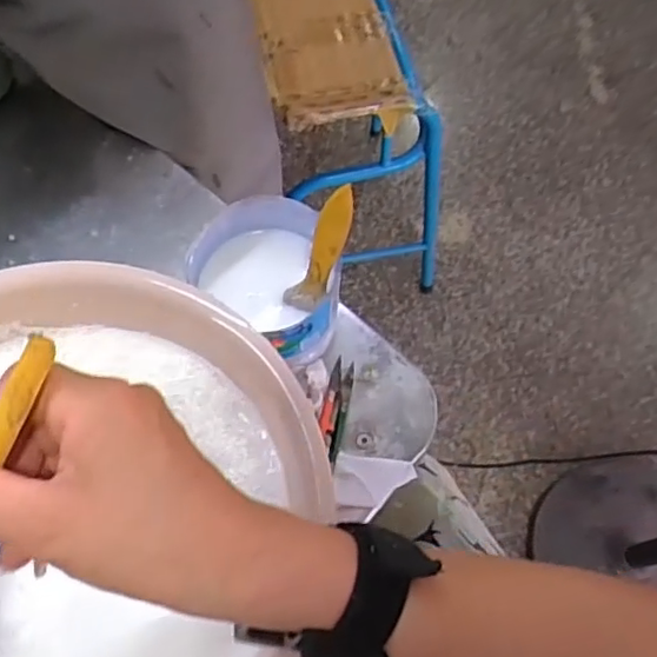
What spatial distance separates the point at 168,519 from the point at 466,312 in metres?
1.189

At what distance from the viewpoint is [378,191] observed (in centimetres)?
150.2

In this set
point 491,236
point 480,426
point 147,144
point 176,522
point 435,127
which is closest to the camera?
point 176,522

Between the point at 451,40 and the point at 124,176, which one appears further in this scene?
the point at 451,40

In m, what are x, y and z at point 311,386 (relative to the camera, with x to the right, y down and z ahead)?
(-0.012, 0.042, 0.510)

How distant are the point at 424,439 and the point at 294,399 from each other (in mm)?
152

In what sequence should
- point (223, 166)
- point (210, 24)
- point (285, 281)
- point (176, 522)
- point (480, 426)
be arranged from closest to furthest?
point (176, 522) → point (285, 281) → point (210, 24) → point (223, 166) → point (480, 426)

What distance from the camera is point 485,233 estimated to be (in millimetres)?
1460

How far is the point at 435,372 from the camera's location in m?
1.322

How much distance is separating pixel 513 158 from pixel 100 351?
50.17 inches

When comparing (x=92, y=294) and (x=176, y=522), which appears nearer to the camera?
(x=176, y=522)

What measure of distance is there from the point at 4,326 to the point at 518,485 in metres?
0.987

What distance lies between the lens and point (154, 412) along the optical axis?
26.7 centimetres

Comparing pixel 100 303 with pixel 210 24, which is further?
pixel 210 24

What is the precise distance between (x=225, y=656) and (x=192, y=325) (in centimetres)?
20.1

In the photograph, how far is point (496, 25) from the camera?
1.715 m

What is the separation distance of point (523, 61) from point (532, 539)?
111.9cm

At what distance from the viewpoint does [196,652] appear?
0.383m

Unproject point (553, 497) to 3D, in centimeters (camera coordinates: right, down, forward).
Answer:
(38.5, 28.9, 119.9)

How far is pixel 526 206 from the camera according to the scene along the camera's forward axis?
4.875ft

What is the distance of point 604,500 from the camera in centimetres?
116.0

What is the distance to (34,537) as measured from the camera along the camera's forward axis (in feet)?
0.779

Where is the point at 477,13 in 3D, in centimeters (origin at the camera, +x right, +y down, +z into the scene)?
(36.9, -78.0, 173.7)
